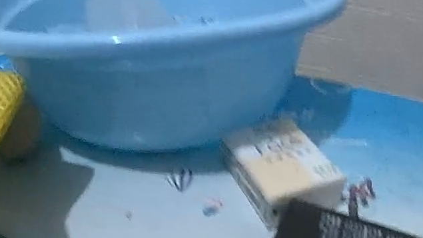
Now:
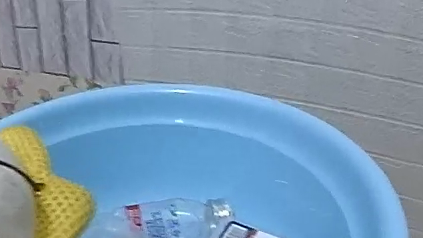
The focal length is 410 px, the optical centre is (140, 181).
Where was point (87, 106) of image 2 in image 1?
out of view
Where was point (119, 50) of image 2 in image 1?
out of view
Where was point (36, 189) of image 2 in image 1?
moved
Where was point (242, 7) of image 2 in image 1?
out of view
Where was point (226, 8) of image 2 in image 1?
out of view
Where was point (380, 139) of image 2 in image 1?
[355, 25]
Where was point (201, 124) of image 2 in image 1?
out of view
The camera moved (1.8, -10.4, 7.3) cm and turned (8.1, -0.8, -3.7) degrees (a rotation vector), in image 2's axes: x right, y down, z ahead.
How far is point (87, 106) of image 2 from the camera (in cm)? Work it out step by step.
Same point in image 1: out of view, so can't triangulate
Depth ~ 29.3 cm
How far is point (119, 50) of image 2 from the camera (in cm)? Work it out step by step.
Same point in image 1: out of view, so can't triangulate
Depth ~ 80.0 cm
